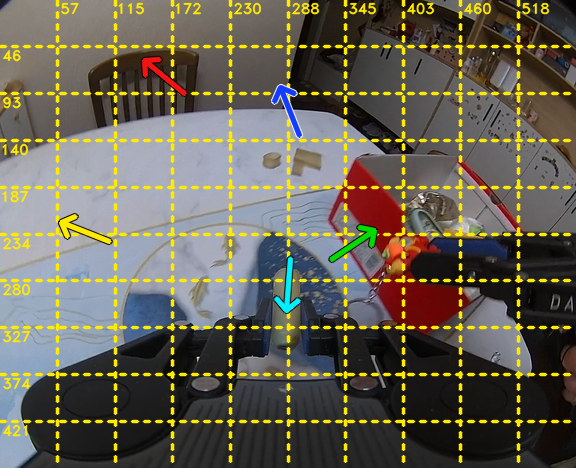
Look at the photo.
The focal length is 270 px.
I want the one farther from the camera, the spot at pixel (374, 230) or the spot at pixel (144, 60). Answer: The spot at pixel (144, 60)
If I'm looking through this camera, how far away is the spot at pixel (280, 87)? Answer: About 1274 mm
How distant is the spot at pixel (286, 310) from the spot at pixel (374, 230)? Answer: About 196 mm
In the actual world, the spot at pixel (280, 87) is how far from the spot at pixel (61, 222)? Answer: About 1301 mm
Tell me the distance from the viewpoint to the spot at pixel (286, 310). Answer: About 146 mm
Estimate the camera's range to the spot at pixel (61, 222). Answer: About 281 mm
